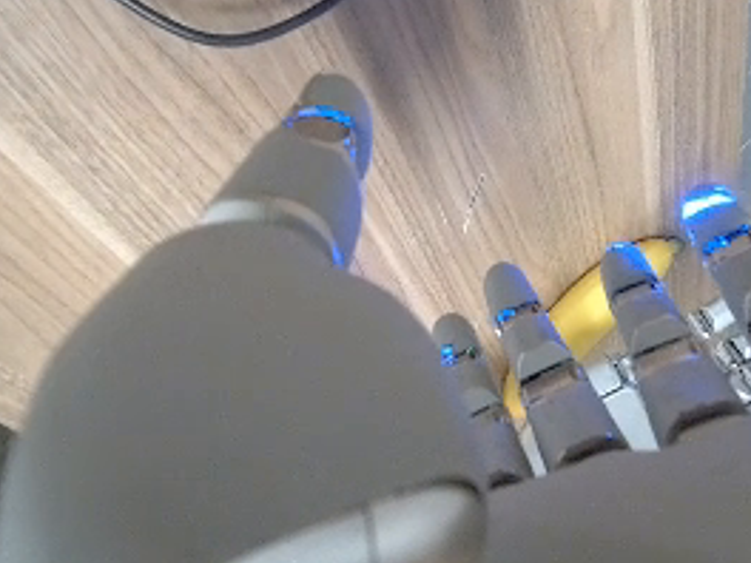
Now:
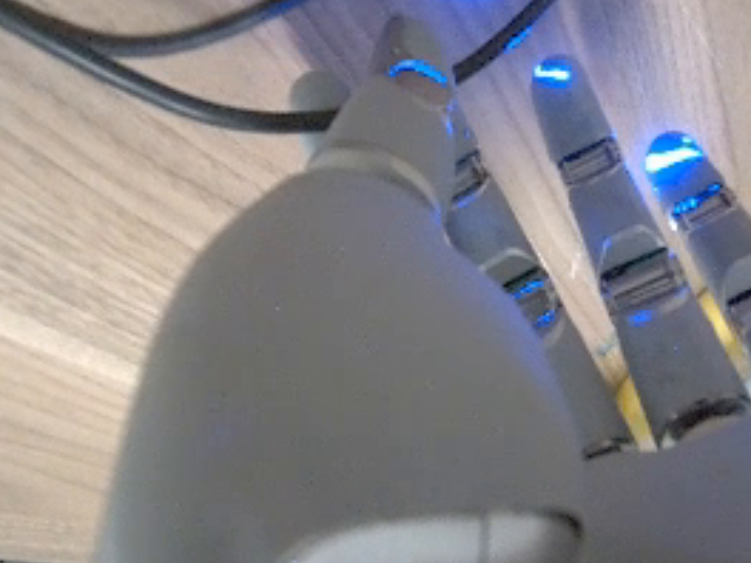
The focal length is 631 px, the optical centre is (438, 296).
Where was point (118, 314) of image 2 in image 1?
[97, 161]
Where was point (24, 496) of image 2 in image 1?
out of view
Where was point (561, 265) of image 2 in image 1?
[456, 216]
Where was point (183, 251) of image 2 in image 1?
[156, 118]
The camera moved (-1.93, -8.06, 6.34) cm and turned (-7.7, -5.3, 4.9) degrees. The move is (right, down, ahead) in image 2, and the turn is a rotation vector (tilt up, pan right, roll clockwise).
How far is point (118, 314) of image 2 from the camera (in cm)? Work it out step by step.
In image 1: (97, 161)
Lens distortion: small, but non-square pixels can throw off triangulation
Depth ≈ 20.2 cm
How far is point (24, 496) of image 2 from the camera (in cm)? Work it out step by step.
In image 1: out of view, so can't triangulate
Depth ≈ 24.2 cm
